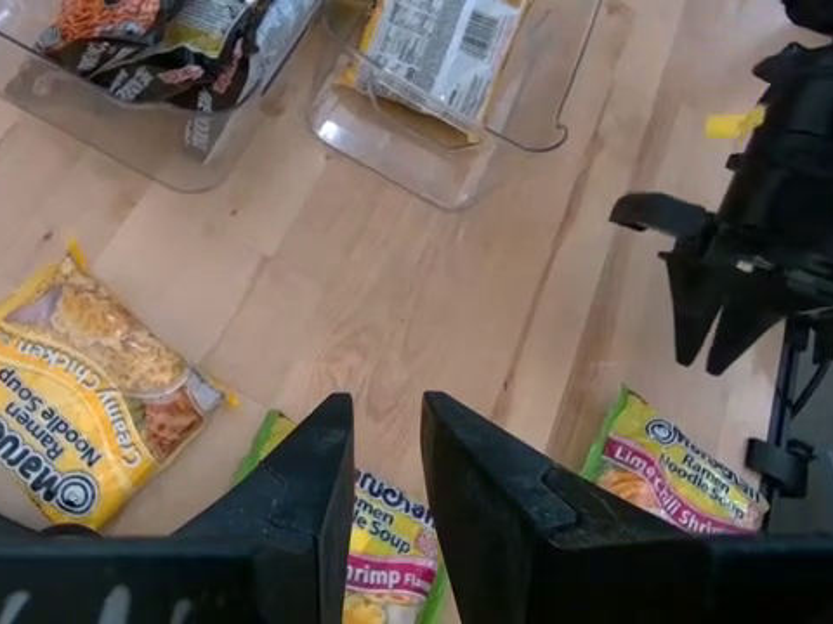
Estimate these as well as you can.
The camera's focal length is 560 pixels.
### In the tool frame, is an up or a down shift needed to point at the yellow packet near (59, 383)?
down

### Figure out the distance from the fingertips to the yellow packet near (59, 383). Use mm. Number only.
246

